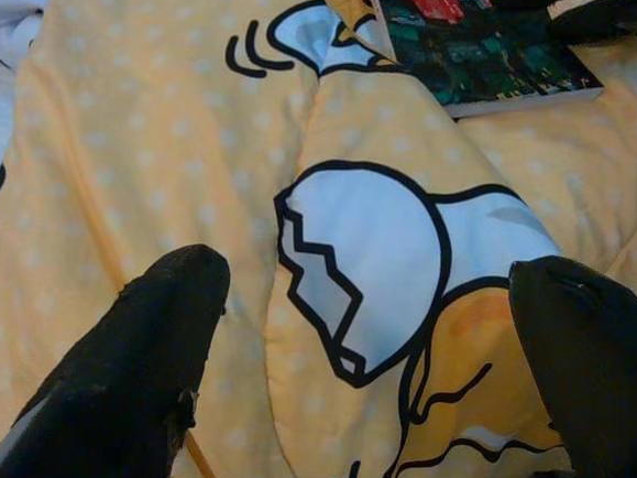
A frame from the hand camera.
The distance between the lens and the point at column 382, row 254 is twenty-four centimetres.
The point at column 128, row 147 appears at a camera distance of twenty-six centimetres.
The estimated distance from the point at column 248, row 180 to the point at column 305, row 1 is thirteen centimetres.
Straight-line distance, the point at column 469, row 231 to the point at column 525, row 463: seventeen centimetres.
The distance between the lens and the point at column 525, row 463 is twenty-nine centimetres.
